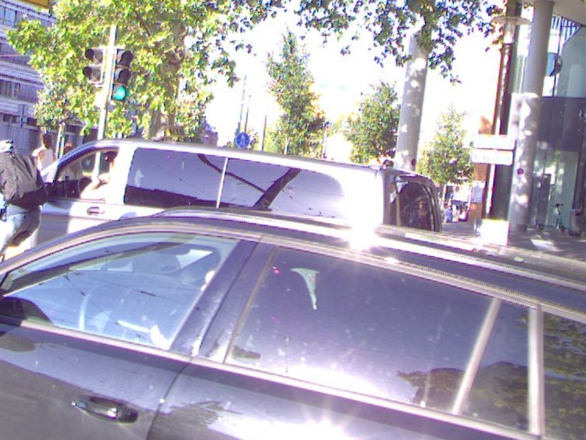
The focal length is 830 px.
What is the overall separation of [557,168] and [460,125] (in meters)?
13.8

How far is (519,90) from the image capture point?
1611 inches

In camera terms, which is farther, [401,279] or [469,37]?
[469,37]

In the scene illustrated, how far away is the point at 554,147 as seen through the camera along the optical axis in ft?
132

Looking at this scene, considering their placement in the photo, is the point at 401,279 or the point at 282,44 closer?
the point at 401,279

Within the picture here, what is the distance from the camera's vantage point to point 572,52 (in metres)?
41.1

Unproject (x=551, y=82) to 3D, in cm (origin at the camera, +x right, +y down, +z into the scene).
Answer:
(1240, -649, 4151)

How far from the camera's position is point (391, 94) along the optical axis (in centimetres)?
4595

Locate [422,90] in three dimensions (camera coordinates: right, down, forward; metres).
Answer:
(4.69, -4.60, 30.99)

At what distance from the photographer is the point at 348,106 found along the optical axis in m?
49.3

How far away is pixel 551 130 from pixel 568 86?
102 inches

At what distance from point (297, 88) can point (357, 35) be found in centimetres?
2097

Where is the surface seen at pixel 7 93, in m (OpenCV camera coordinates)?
(-27.27, -11.62, 76.85)

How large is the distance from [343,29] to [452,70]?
10.5ft

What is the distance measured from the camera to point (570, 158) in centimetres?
4116

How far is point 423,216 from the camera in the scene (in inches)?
294

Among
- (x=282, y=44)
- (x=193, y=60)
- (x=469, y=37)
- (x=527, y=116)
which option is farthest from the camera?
(x=282, y=44)

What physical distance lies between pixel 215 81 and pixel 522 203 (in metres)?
22.3

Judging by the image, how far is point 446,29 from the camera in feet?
66.1

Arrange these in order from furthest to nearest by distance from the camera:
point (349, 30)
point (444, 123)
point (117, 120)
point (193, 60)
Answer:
point (444, 123), point (349, 30), point (193, 60), point (117, 120)

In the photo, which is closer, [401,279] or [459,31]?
[401,279]

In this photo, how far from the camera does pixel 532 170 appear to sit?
3609 centimetres

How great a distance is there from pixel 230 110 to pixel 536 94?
26.2m
